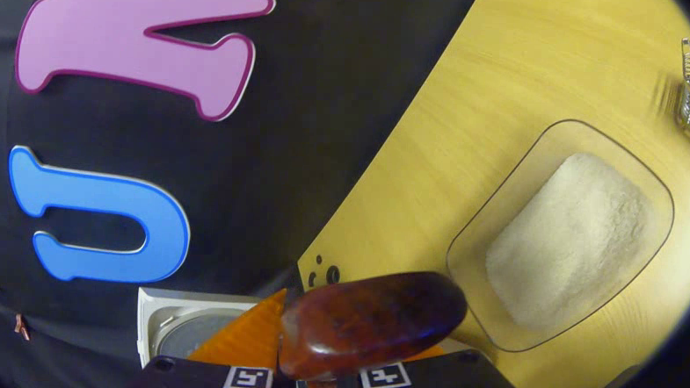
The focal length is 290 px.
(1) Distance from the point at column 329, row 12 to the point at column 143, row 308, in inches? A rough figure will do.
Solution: 18 inches
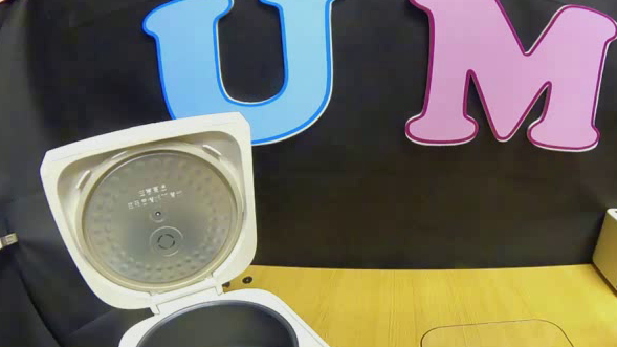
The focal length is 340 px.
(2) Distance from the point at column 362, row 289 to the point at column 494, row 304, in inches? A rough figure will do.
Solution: 10 inches
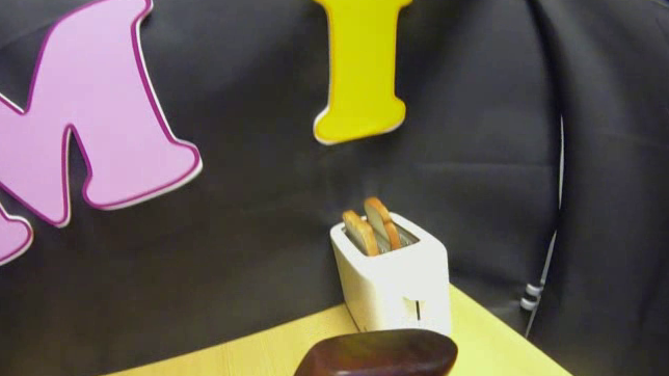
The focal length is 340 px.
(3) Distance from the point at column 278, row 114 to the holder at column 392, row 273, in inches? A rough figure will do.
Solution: 10 inches
